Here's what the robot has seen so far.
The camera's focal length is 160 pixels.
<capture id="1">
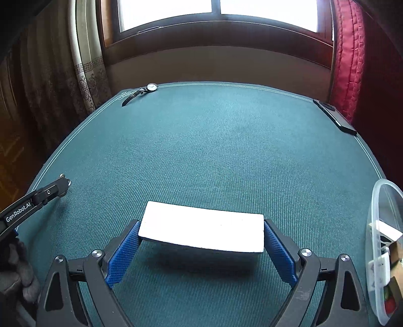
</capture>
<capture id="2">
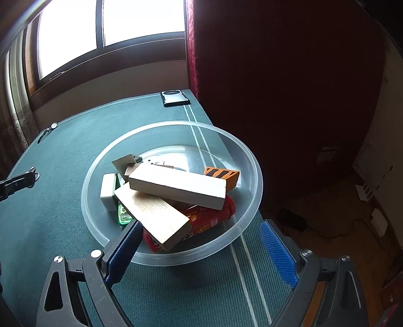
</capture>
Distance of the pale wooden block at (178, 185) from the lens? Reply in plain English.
The distance between the lens and the pale wooden block at (178, 185) is 132 millimeters.

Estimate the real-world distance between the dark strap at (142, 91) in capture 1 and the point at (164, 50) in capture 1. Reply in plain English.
Measured in 3D, the distance from the dark strap at (142, 91) in capture 1 to the point at (164, 50) in capture 1 is 314 millimeters.

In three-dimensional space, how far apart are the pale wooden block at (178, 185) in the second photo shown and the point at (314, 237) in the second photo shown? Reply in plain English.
Straight-line distance, the pale wooden block at (178, 185) in the second photo shown to the point at (314, 237) in the second photo shown: 1044 millimeters.

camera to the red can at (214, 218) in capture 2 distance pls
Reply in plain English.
The range from the camera to the red can at (214, 218) in capture 2 is 143 millimeters.

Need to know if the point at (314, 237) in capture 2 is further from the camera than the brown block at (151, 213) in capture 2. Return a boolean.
True

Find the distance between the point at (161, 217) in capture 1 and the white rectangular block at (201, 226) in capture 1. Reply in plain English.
The estimated distance from the white rectangular block at (201, 226) in capture 1 to the point at (161, 217) in capture 1 is 30 millimeters.

